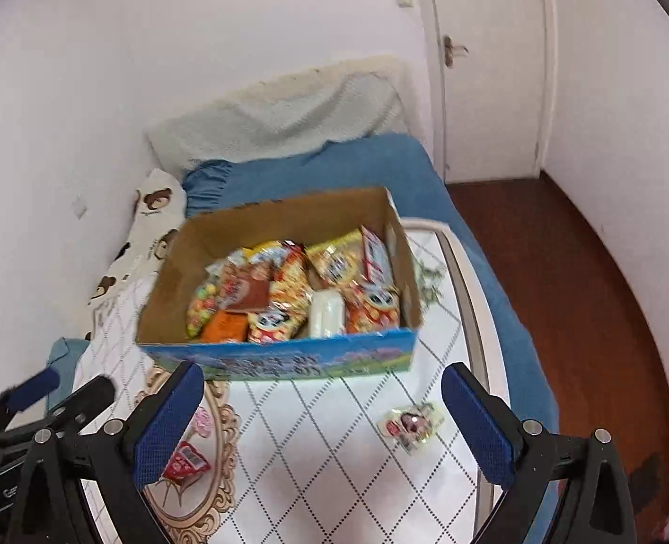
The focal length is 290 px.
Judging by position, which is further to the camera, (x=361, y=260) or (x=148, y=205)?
(x=148, y=205)

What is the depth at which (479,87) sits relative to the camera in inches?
49.02

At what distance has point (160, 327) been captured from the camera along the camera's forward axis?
0.337m

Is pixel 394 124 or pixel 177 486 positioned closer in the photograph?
pixel 177 486

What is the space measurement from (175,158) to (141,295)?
4.307ft

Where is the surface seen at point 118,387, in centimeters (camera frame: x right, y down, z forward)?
(-35.2, 19.0, 34.2)

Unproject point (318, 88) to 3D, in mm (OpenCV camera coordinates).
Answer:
(-71, -913, 1216)

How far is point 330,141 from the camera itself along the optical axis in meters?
1.383

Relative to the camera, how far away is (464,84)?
4.056 ft

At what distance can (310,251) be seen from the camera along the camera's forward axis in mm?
474

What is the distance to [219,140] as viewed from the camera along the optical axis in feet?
4.474

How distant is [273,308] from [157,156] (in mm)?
1561

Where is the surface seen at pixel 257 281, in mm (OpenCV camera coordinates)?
(-118, 14, 427)

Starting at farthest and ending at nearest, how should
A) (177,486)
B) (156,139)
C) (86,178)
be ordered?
(156,139) → (86,178) → (177,486)

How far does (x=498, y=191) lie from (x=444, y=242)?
160.8cm

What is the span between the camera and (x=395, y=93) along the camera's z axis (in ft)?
3.977

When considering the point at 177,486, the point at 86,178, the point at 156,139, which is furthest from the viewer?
the point at 156,139

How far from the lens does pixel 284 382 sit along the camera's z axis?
13.74 inches

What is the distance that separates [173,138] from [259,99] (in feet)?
1.807

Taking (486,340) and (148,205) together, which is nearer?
(486,340)

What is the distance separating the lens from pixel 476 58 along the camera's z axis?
1.106 m

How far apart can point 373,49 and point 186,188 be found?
1.243 meters

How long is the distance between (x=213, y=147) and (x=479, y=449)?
1.673 meters
